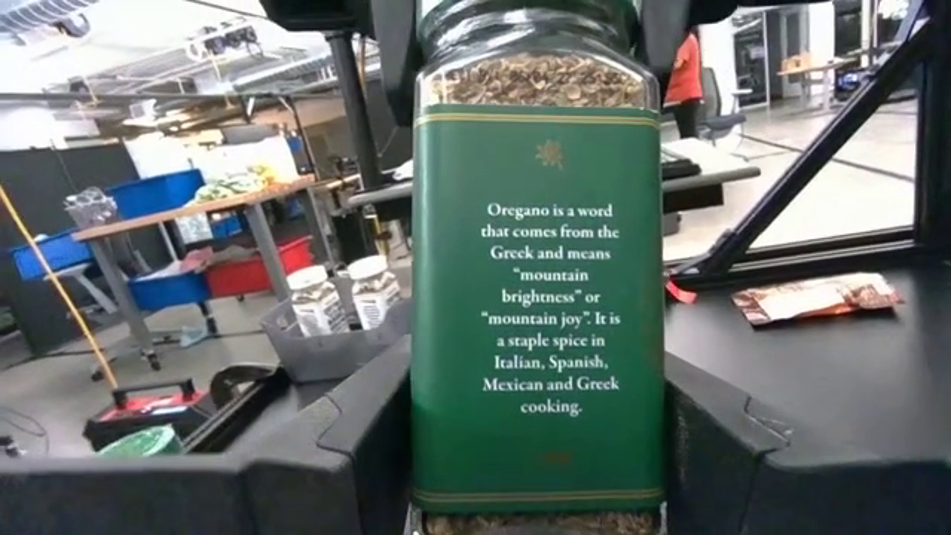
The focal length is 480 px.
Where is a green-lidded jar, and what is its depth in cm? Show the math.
Location: (540, 292)
Edge pixels: (415, 257), (660, 257)
Size in the image = 660 - 415 = 245 px
Actual size ≈ 4.1 cm
Distance from the camera = focal length · actual size / size in the image = 480 · 4.1 / 245 = 8.0 cm
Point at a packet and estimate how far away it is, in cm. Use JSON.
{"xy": [829, 296], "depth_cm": 44.6}
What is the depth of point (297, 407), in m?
0.501
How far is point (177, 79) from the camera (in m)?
4.884
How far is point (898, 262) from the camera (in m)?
0.497
